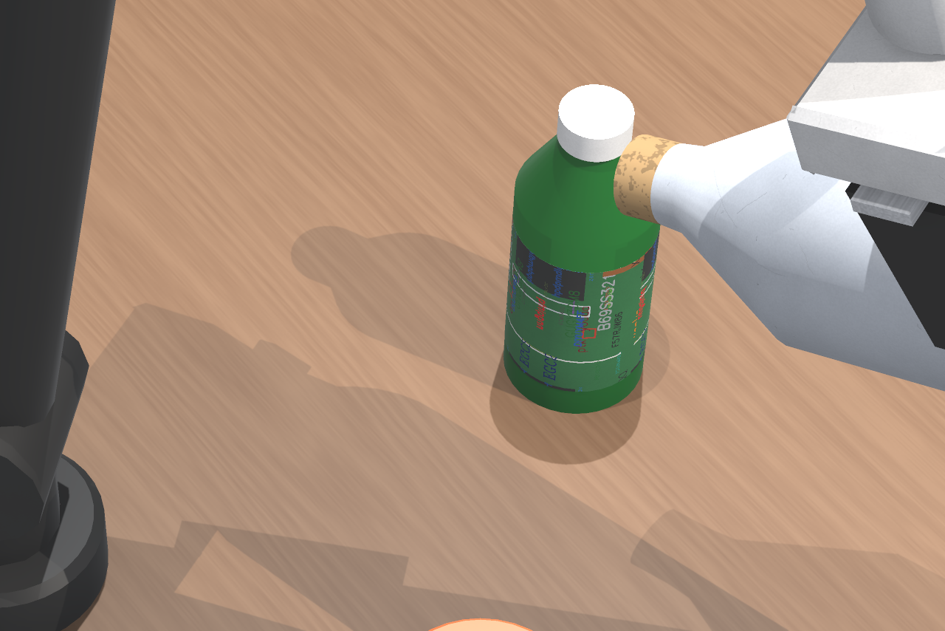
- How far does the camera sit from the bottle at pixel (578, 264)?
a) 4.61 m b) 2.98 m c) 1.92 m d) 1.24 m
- d
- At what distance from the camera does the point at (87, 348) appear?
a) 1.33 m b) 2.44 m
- a
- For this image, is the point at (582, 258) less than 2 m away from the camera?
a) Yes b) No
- a
